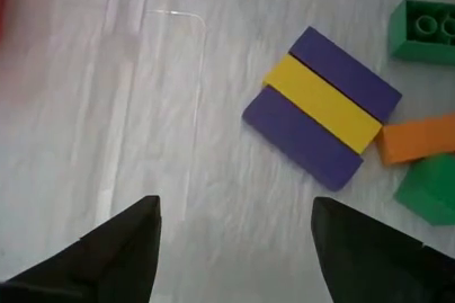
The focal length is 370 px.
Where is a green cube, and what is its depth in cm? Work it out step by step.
Pixel: (436, 36)
Opposite edges: (444, 63), (451, 5)
Apparent size = sqrt((451 - 444)^2 + (63 - 5)^2) = 58 px
True size ≈ 3.7 cm
Distance = focal length * true size / apparent size = 370 * 3.7 / 58 = 23.6 cm
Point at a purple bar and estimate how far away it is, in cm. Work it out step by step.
Pixel: (282, 122)
Opposite edges: (254, 100), (350, 177)
Apparent size = sqrt((350 - 254)^2 + (177 - 100)^2) = 123 px
True size ≈ 7.5 cm
Distance = focal length * true size / apparent size = 370 * 7.5 / 123 = 22.6 cm
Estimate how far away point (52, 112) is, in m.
0.246
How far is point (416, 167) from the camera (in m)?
0.226
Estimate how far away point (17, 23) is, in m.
0.260
